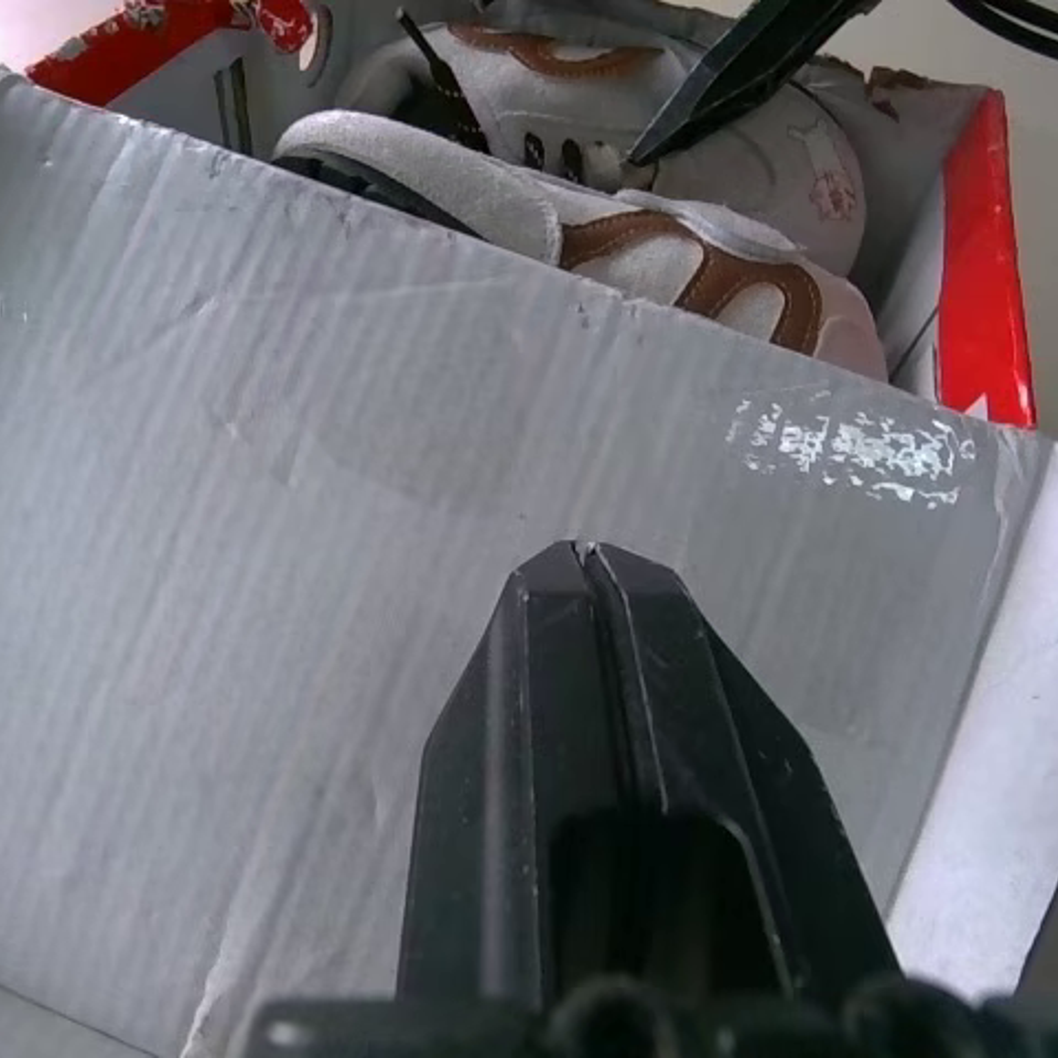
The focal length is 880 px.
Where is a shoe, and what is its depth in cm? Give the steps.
Pixel: (704, 258)
Edges: (300, 120), (870, 318)
Apparent size = √((870 − 300)² + (318 − 120)²) = 603 px
Real size ≈ 11.9 cm
Depth = focal length × real size ÷ apparent size = 880 × 11.9 ÷ 603 = 17.4 cm
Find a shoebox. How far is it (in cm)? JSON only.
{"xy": [195, 441], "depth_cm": 12.6}
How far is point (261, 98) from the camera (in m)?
0.212
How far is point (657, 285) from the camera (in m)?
0.171
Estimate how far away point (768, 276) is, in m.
0.172
